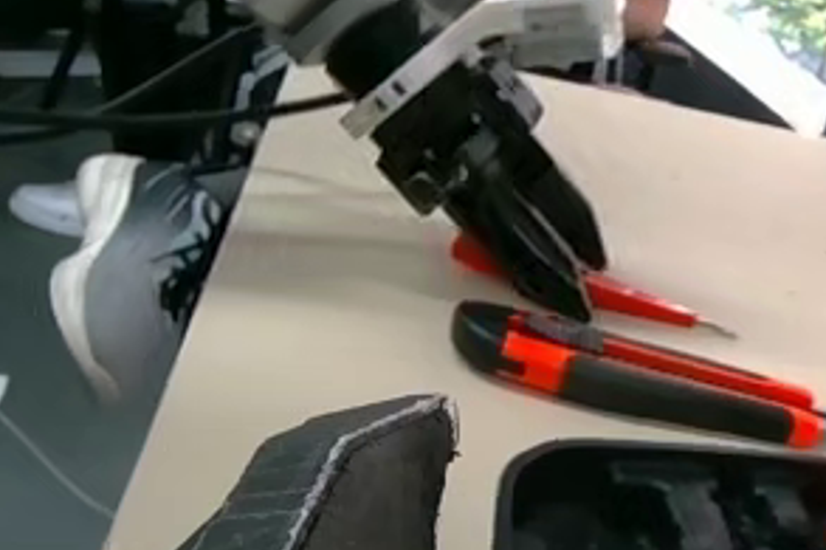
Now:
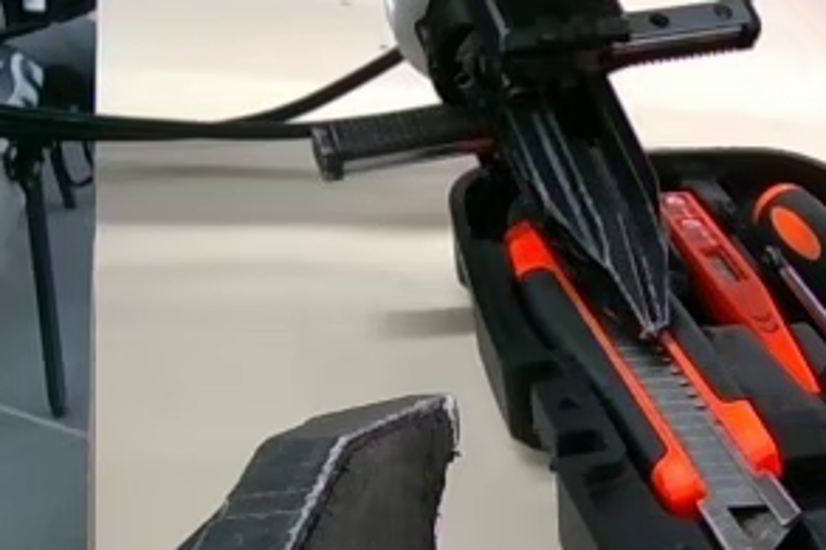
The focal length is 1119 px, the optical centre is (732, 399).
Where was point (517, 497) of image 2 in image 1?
out of view
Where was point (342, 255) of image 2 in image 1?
hidden
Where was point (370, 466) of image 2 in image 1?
on the gripper
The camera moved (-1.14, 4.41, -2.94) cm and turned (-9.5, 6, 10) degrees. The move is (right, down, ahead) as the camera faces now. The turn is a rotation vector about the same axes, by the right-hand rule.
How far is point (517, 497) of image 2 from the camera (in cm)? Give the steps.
Match in image 1: out of view, so can't triangulate
Depth by eye ≈ 26.4 cm
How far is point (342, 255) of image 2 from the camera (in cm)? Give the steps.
Match in image 1: hidden, so can't triangulate
Depth by eye ≈ 33.0 cm
